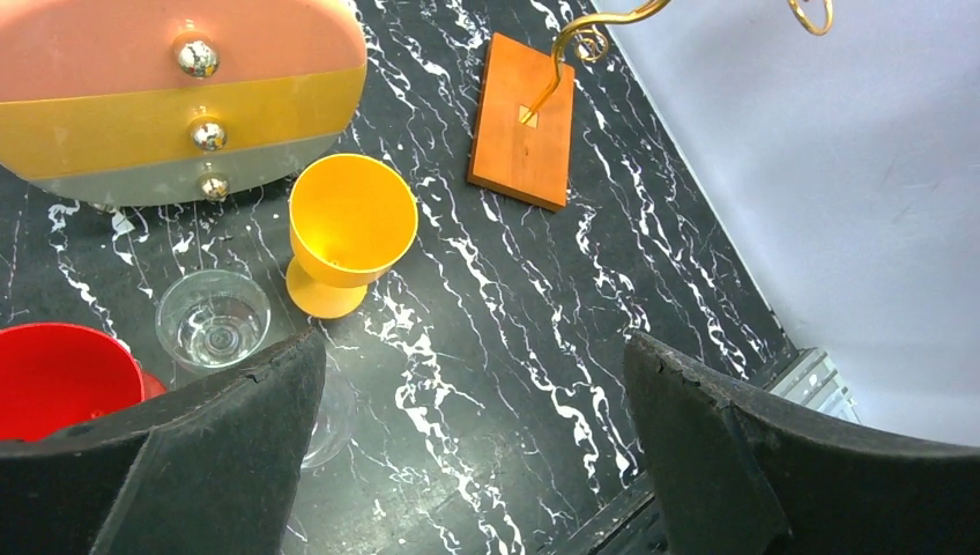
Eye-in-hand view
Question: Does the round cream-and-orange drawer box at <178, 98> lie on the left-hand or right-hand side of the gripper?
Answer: Left

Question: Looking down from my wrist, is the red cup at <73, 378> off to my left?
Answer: Yep

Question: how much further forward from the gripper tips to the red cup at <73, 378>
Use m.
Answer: 0.061 metres

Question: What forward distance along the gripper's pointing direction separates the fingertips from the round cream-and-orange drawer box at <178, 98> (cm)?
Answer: 19.5 centimetres

